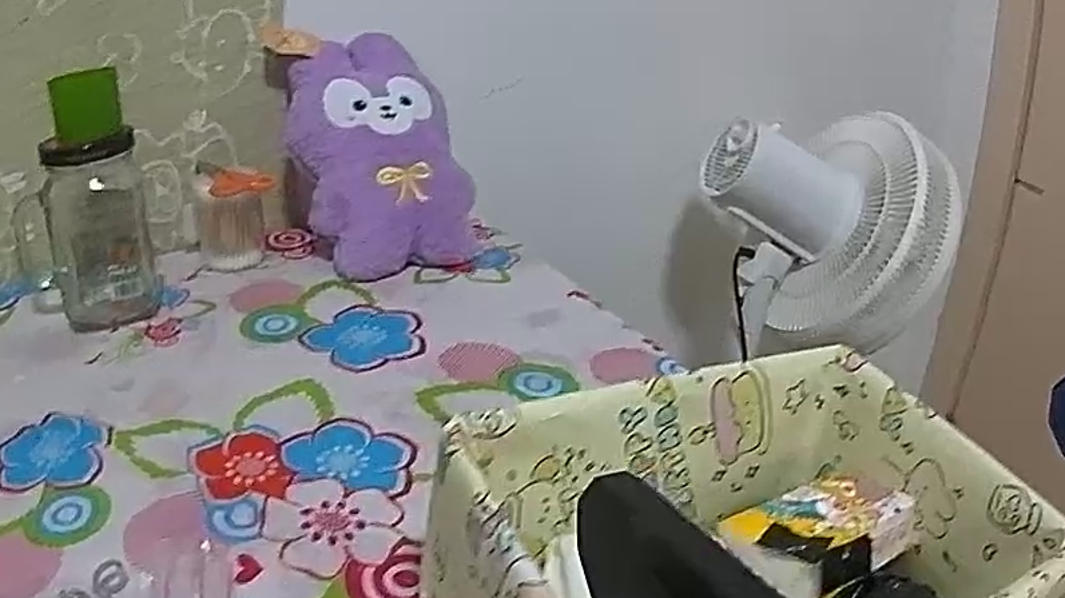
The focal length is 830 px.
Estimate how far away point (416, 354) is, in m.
0.530
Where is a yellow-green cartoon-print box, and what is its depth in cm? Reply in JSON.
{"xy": [998, 507], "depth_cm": 25.5}
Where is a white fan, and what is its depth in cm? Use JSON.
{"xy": [838, 240], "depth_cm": 75.7}
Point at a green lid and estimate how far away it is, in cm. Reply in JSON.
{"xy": [84, 106], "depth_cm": 50.1}
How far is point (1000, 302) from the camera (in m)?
1.060
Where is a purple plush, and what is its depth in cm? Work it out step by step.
Location: (377, 174)
Edge pixels: (313, 176), (449, 136)
Span in the image = √((449 - 313)² + (176 - 136)²) = 142 px
Real span ≈ 11.5 cm
Distance from the camera = focal length × real span / span in the image = 830 × 11.5 / 142 = 67.2 cm
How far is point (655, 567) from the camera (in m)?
0.087
